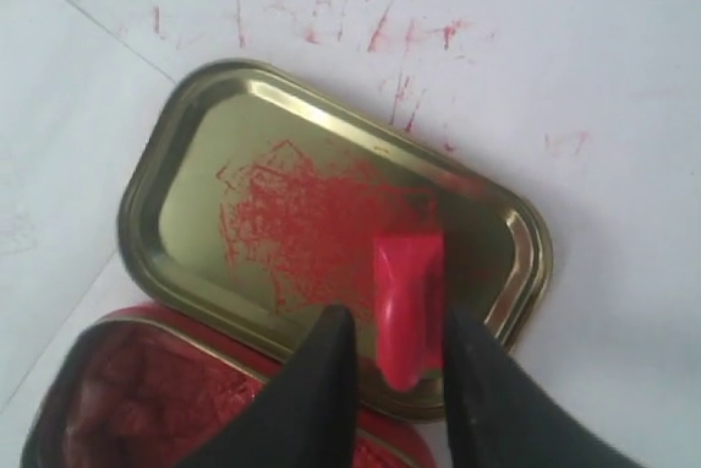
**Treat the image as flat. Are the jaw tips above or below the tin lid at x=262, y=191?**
Below

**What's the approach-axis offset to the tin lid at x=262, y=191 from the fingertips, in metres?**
Roughly 0.092 metres

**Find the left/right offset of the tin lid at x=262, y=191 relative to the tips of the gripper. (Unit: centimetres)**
4.3 centimetres to the left

